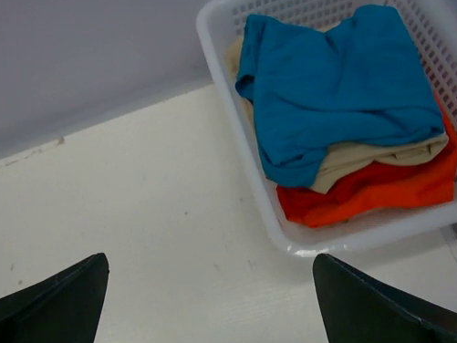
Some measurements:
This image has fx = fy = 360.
To get my fingers lined up with the beige cloth at pixel x=347, y=158, which way and how far do I move sideways? Answer: The lateral shift required before the jaws line up with the beige cloth at pixel x=347, y=158 is 141 millimeters right.
What advance is still needed to bring the fingertips level with the beige cloth at pixel x=347, y=158? Answer: The axial distance from the jaws to the beige cloth at pixel x=347, y=158 is 207 millimeters.
How far is it from the fingertips to the basket at pixel x=456, y=67? Answer: The basket at pixel x=456, y=67 is located 387 millimeters from the end effector's fingertips.
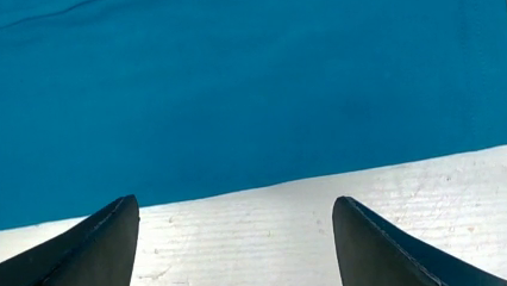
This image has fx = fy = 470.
To get my fingers lined up with the cloth at pixel x=173, y=51, which way and how far do I move sideways? Answer: The lateral shift required before the jaws line up with the cloth at pixel x=173, y=51 is 32 millimeters left.
What advance is still needed to bring the fingertips level with the cloth at pixel x=173, y=51? Answer: The axial distance from the jaws to the cloth at pixel x=173, y=51 is 109 millimeters.
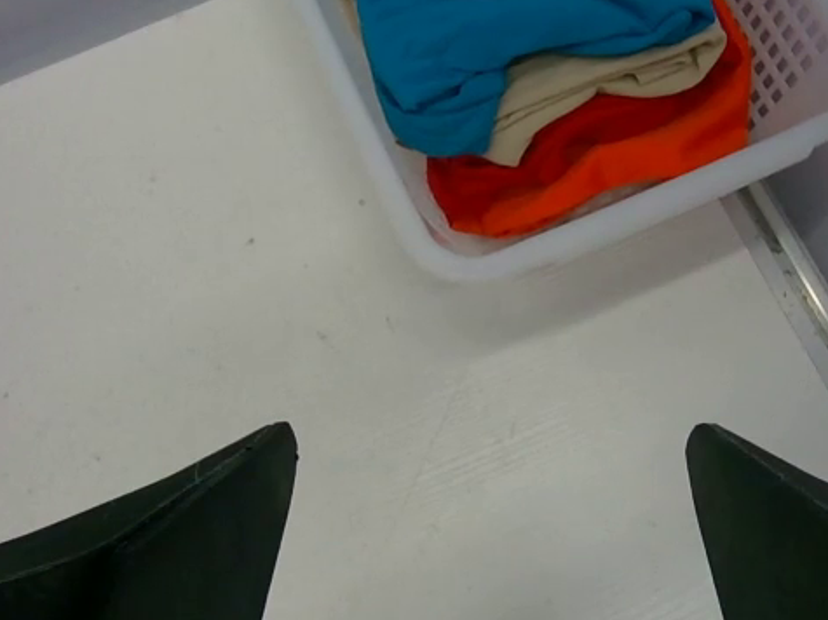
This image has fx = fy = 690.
To get my fingers lined up with the beige cloth at pixel x=549, y=86, which way and how far do I move sideways? Answer: The lateral shift required before the jaws line up with the beige cloth at pixel x=549, y=86 is 29 millimeters right.
What advance is still needed to bring the fingertips level with the basket at pixel x=818, y=58? Answer: The axial distance from the jaws to the basket at pixel x=818, y=58 is 274 millimeters.
